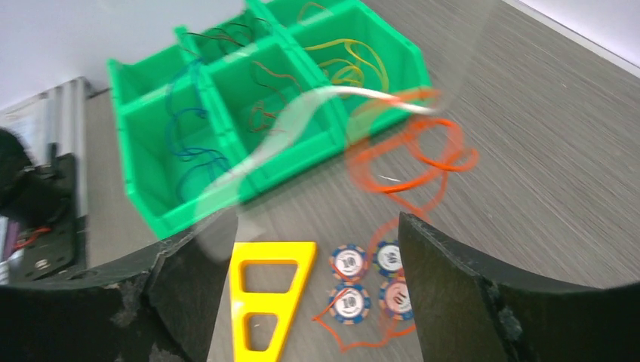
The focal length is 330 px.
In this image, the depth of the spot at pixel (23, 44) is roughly 55.7 centimeters.
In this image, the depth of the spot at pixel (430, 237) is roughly 10.8 centimeters.
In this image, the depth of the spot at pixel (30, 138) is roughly 55.5 centimeters.
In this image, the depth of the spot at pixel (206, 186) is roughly 42.6 centimeters.
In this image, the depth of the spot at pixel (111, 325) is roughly 6.2 centimeters.
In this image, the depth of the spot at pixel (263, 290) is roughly 34.1 centimeters.
